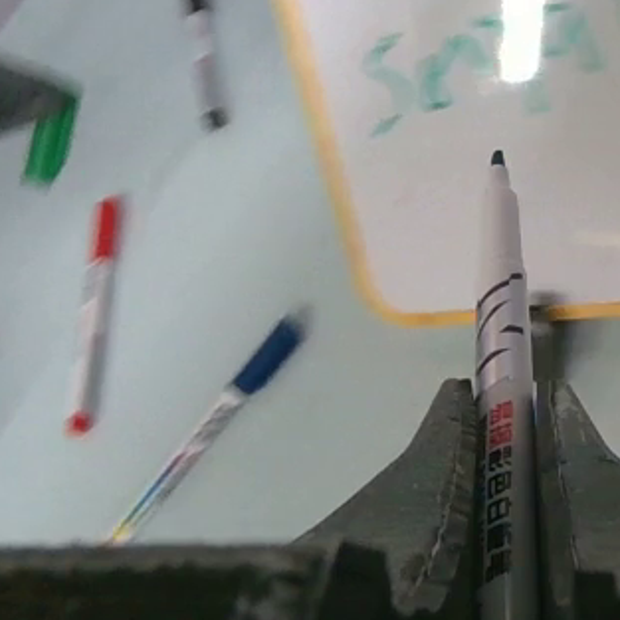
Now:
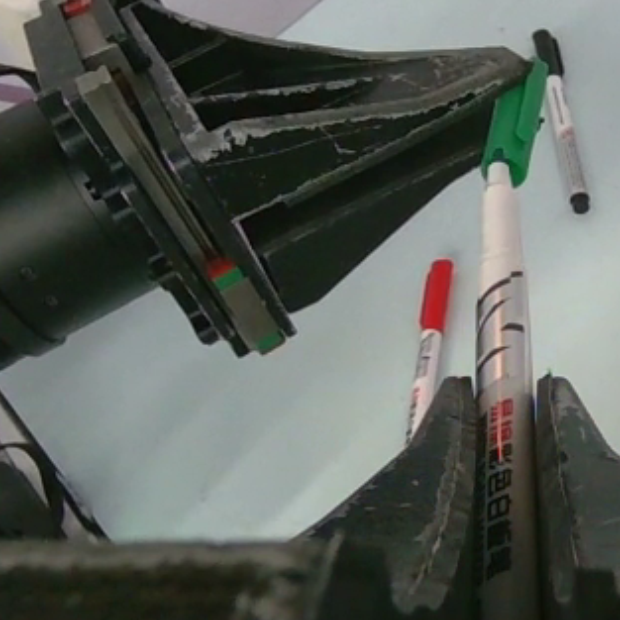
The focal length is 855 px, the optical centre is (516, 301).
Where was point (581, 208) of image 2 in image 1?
[218, 123]
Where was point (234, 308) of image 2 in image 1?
moved
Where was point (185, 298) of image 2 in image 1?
moved
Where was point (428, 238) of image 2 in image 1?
[103, 184]
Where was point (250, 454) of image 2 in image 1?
out of view
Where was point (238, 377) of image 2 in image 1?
out of view
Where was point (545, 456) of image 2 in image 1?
on the gripper
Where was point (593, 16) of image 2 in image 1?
out of view
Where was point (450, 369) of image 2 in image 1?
[119, 290]
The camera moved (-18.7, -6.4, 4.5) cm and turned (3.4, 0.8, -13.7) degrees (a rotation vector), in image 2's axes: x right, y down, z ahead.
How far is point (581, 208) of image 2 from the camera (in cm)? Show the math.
In image 1: (218, 123)
Lens distortion: small
Corrected for the turn = (218, 123) rotated by (-3.4, -0.8, 13.7) degrees = (253, 108)
Disparity in x = 253 - 581 = -328 px
Pixels from centre = 253 - 516 = -263 px
Depth = (focal length * move right - pixels from centre * move ahead) / disparity = (855 * (-18.7) - (-263) * 4.5) / (-328) = (-15988.5 - (-1183.5)) / (-328) = -14805 / (-328) = 45.1 cm
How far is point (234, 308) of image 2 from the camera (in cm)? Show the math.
In image 1: it moved, so can't triangulate
Depth ≈ 20.4 cm
